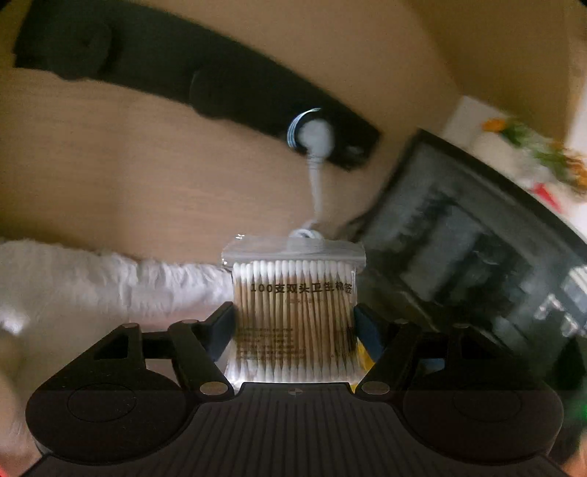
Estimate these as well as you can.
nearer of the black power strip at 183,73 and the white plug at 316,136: black power strip
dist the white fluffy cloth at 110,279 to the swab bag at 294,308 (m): 0.28
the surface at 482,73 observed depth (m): 0.35
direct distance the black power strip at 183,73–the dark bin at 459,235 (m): 0.37
